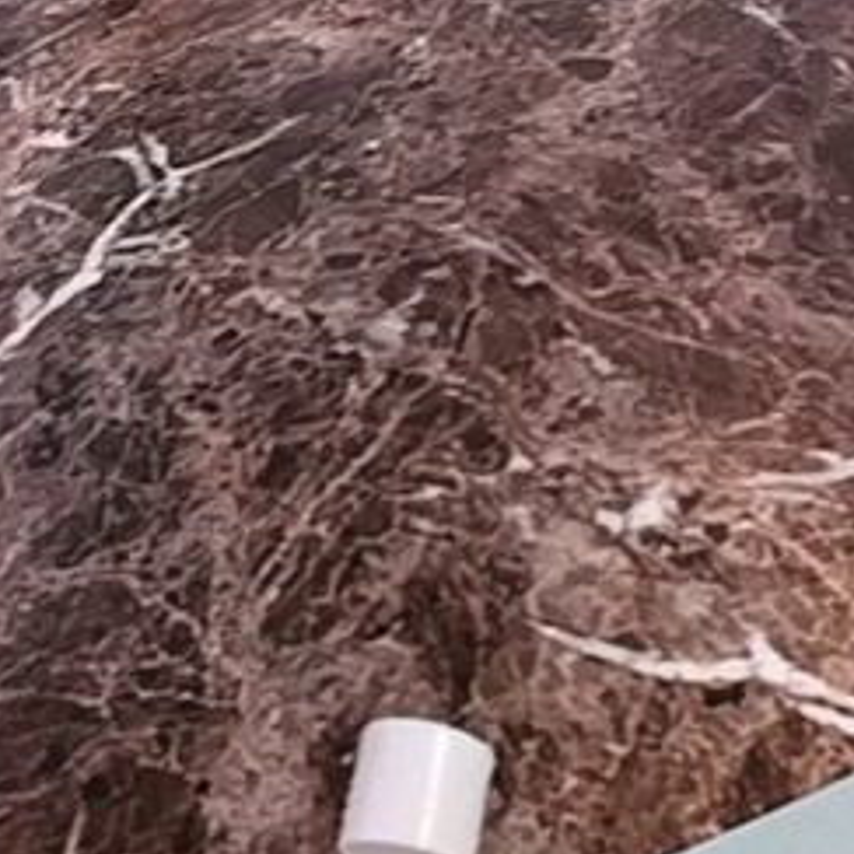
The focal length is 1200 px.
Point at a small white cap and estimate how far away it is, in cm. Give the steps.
Location: (425, 771)
Opposite edges: (350, 787), (481, 814)
Size in pixels = sqrt((481 - 350)**2 + (814 - 787)**2) = 134 px
Actual size ~ 2.2 cm
Depth = focal length * actual size / size in pixels = 1200 * 2.2 / 134 = 19.7 cm
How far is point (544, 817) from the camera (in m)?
0.21
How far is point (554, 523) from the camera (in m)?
0.26
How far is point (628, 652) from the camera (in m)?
0.24
